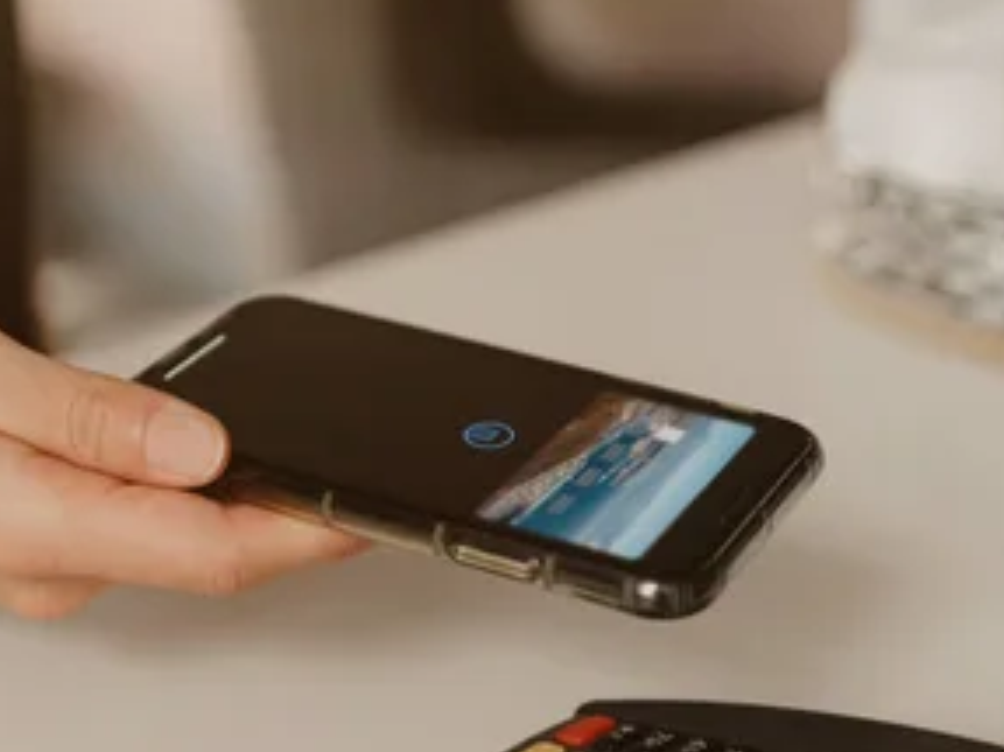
**Could you tell me how long the black smartphone is in the real world? No need to be exact. Answer in a sentence.**
My estimate is 16 centimeters.

